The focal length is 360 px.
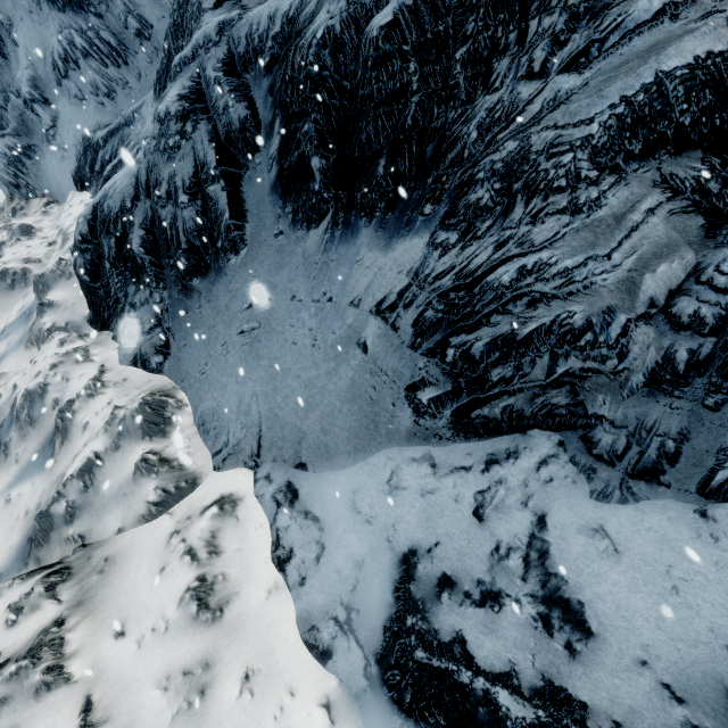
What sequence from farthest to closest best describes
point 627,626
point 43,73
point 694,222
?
point 43,73, point 694,222, point 627,626

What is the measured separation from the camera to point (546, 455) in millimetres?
3301

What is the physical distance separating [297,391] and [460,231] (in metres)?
2.72

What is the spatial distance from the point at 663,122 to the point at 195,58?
914 cm

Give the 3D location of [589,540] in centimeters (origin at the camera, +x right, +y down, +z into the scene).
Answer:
(179, 140, 288)

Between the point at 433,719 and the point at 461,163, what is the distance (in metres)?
5.07

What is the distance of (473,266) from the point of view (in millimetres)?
3729

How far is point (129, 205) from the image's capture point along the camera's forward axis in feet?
24.2

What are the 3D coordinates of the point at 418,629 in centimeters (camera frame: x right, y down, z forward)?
(43, 209, 286)

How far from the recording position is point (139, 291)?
6.95m

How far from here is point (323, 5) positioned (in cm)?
555

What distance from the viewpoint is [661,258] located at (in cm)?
282

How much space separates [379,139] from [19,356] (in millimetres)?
9113

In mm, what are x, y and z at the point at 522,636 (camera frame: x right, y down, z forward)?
(1135, 1949, 2604)

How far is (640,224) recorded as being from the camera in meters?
2.96

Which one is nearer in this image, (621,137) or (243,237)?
(621,137)

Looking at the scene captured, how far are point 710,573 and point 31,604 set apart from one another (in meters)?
6.07

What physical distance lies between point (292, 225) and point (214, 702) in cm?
578

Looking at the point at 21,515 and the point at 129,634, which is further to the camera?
the point at 21,515

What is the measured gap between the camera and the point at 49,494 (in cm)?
510

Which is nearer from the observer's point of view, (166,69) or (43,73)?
(166,69)

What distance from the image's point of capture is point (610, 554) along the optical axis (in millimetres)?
2795

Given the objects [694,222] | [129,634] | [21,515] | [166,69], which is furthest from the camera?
[166,69]
